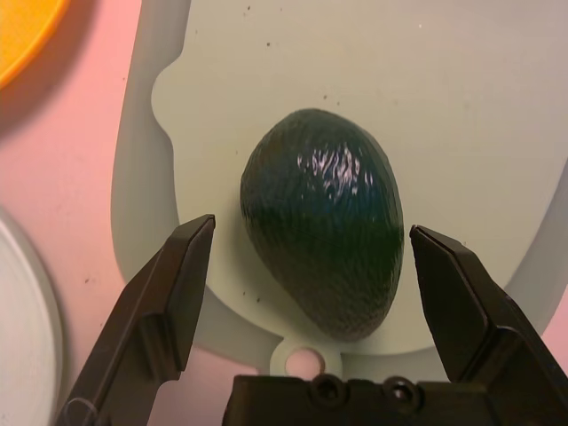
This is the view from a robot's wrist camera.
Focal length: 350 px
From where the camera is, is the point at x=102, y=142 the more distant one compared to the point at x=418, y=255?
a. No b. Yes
b.
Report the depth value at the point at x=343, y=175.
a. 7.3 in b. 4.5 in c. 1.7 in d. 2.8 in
b.
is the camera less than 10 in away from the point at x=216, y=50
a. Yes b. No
a.
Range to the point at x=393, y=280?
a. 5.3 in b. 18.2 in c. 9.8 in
a.
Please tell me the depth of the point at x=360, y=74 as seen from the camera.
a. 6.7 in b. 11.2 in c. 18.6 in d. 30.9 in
a.
